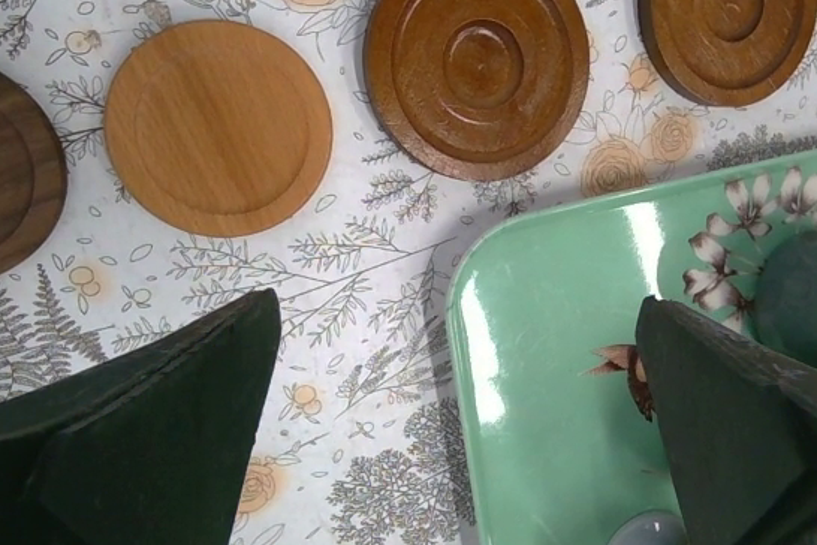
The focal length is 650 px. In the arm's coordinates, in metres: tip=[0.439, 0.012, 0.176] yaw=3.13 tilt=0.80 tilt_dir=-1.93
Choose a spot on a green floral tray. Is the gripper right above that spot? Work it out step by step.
Green floral tray: pixel (557, 276)
Spot straight below the gripper: (350, 230)
Gap right in the picture ~ 0.106 m
Gap up in the picture ~ -0.029 m
Picture right, in the arm's axes = (cos(yaw), sin(yaw)) = (cos(3.13), sin(3.13)) = (-1.000, 0.012)
Picture up, in the arm's axes = (-sin(yaw), cos(yaw)) = (-0.012, -1.000)
Move = gap right * picture right + gap up * picture up = 0.106 * (-1.000, 0.012) + (-0.029) * (-0.012, -1.000) = (-0.106, 0.030) m
New position = tip + move = (0.439, 0.012) + (-0.106, 0.030) = (0.333, 0.042) m
Length of the move = sqrt((-0.106)**2 + 0.030**2) = 0.110 m
Lined up (within 0.02 m)? 0.110 >= 0.02, so no
